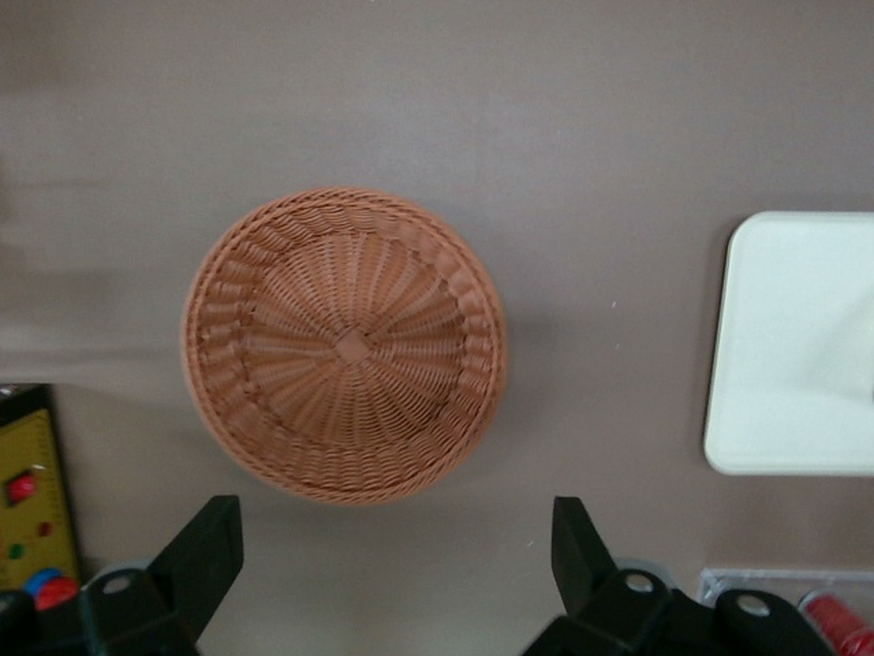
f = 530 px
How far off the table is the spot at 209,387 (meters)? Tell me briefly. Relative to the table, the height of the spot at 209,387 is 0.048 metres.
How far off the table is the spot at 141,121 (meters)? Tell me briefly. The spot at 141,121 is 0.000 metres above the table.
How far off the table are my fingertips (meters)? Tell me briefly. To bring its tips level with the table, the hand must descend 0.368 metres.
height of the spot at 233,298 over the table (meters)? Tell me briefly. Measured up from the table, the spot at 233,298 is at 0.027 metres.
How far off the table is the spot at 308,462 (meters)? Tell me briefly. The spot at 308,462 is 0.035 metres above the table.
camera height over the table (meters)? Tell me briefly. The lens's height over the table is 0.517 metres.
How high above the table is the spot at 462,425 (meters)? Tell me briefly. Measured up from the table, the spot at 462,425 is at 0.047 metres.
